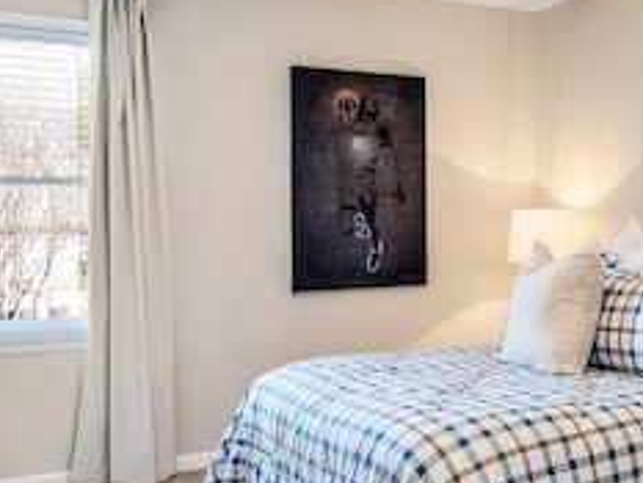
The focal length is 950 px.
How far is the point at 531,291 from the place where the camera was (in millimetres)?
3273

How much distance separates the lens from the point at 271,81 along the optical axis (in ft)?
16.2

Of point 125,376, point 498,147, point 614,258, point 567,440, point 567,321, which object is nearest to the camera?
point 567,440

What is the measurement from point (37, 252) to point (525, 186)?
2.58 metres

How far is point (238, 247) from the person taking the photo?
4.91 m

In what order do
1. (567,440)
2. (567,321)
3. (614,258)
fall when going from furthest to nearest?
(614,258) > (567,321) > (567,440)

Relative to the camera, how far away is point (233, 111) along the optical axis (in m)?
4.89

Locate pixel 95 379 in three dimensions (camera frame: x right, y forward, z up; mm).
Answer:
(-979, 4594, -623)

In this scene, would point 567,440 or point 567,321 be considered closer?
point 567,440

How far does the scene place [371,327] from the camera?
5178 millimetres

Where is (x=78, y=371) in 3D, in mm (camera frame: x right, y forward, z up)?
(-1068, 4682, -594)

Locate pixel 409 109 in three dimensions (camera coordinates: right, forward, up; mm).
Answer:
(488, 5179, 720)

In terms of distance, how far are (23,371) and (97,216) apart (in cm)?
76

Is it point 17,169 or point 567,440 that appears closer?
point 567,440

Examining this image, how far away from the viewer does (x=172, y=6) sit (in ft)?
15.7

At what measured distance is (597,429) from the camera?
2.45 meters

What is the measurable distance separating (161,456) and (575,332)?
2334 millimetres

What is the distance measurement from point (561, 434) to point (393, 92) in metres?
3.04

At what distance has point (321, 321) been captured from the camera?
507 cm

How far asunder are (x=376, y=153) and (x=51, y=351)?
1834 millimetres

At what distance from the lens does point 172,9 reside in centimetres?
479

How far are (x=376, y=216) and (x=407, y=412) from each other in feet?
8.56

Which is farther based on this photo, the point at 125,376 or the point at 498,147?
the point at 498,147
